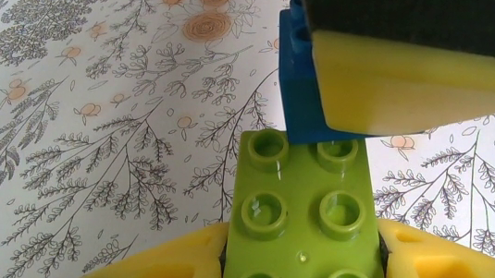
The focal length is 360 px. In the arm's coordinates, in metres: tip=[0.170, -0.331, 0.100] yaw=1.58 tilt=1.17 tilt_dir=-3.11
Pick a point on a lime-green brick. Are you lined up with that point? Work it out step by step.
Lime-green brick: pixel (297, 210)
Going straight down, the gripper lands at: (302, 240)
Gap right in the image ≈ 0.000 m
Gap up in the image ≈ -0.001 m
Image right, in the arm's axes = (cos(yaw), sin(yaw)) = (cos(1.58), sin(1.58)) = (-0.009, 1.000)
Image up, in the arm's axes = (-sin(yaw), cos(yaw)) = (-1.000, -0.009)
Move = gap right × image right + gap up × image up = 0.000 × (-0.009, 1.000) + (-0.001) × (-1.000, -0.009) = (0.001, 0.000) m
New position = tip + move = (0.170, -0.331) + (0.001, 0.000) = (0.171, -0.331) m
Distance to move = √(0.001² + 0.000²) = 0.001 m
Lined up (within 0.02 m)? 0.001 < 0.02, so yes
